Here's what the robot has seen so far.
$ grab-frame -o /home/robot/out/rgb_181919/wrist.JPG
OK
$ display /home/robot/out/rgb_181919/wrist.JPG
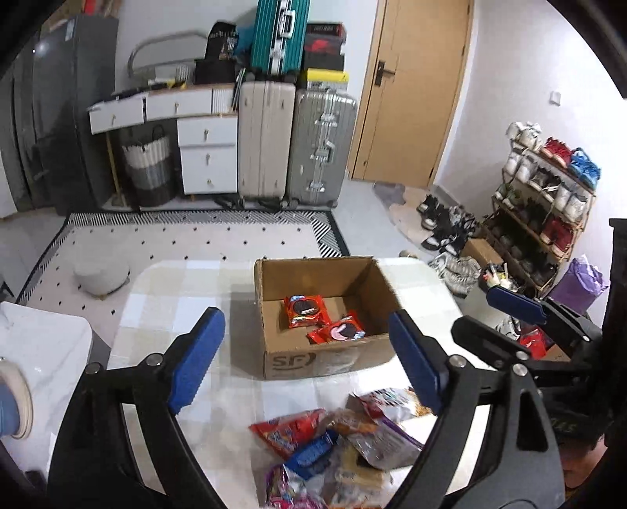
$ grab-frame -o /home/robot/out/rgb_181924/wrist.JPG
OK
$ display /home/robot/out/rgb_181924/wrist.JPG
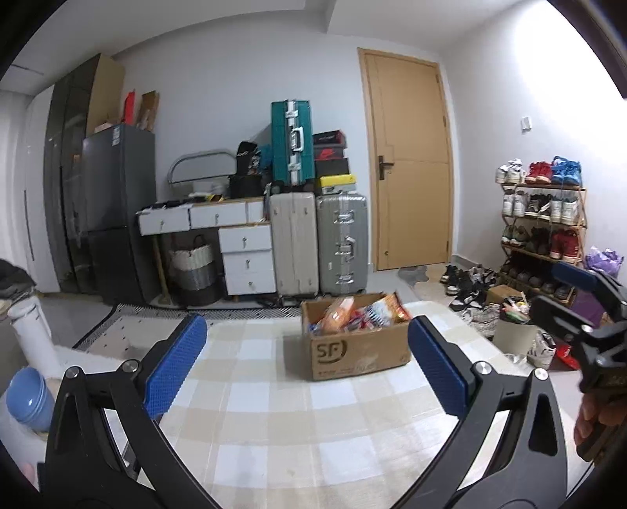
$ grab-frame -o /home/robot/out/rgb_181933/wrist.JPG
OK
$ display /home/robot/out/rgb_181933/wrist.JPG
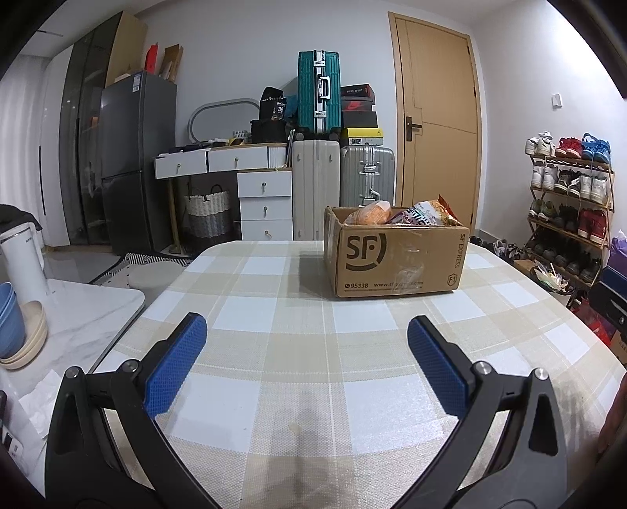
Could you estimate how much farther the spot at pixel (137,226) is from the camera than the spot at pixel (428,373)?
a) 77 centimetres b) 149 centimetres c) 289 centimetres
b

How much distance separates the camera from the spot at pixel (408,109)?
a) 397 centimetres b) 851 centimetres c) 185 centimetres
c

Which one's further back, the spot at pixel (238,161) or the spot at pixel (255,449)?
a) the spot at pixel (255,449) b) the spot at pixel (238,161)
b

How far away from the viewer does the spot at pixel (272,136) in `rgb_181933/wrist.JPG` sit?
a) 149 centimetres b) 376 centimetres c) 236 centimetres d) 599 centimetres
a

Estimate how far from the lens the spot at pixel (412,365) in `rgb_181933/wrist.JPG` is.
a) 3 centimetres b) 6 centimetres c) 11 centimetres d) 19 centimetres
d

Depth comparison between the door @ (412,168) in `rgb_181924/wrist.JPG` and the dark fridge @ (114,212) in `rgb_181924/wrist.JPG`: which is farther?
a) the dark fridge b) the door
b

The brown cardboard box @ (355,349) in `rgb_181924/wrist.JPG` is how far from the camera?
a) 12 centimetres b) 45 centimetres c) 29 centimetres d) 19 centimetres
b

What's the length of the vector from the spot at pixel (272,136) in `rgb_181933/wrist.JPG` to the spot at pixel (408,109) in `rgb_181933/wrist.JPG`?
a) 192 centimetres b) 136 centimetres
b

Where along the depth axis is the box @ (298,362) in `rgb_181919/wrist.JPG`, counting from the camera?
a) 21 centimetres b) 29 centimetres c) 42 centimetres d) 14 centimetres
b

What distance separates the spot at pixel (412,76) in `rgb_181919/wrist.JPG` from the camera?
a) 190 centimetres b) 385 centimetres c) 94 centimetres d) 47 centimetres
a

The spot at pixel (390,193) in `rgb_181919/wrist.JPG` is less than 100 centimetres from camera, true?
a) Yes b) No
b

